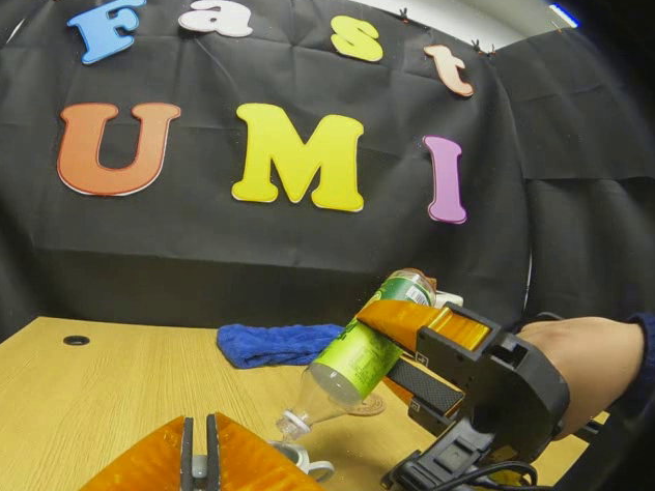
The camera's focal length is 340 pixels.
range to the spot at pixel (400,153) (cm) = 91.7
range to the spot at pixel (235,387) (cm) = 41.7
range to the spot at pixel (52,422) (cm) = 20.5
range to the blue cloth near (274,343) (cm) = 58.3
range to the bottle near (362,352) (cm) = 23.2
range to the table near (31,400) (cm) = 22.4
